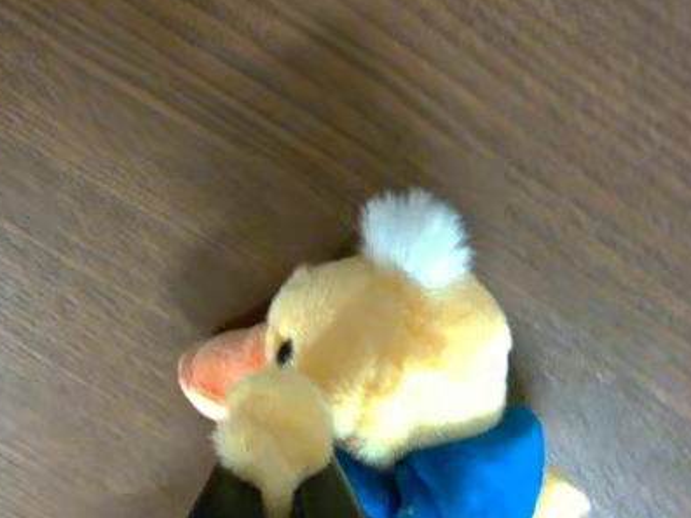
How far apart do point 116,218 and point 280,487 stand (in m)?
0.089

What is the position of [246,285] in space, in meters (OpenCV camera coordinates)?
(-0.025, 0.007, 0.142)

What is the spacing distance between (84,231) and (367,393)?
80 mm

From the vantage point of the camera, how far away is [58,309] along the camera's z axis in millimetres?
141

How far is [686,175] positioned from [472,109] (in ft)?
0.174

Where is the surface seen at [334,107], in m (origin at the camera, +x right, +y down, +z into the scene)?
(-0.003, -0.035, 0.132)

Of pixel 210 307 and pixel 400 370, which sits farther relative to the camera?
pixel 210 307

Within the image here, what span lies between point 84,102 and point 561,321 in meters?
0.129

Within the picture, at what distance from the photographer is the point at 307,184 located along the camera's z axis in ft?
0.447

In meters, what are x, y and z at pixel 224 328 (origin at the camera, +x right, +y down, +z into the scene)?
(-0.032, 0.018, 0.144)

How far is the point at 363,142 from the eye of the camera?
135 mm

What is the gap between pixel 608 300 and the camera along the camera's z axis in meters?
0.147

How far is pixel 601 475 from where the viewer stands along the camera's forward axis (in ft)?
0.526

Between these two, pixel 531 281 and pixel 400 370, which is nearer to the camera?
pixel 400 370

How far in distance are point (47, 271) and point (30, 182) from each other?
0.075 ft

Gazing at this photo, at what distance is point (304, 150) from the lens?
0.441 feet

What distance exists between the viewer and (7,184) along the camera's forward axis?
0.132 m

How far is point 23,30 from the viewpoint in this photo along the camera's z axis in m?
0.123

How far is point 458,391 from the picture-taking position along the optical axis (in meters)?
0.120

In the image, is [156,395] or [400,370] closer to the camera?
[400,370]

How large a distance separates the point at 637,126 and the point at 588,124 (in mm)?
11
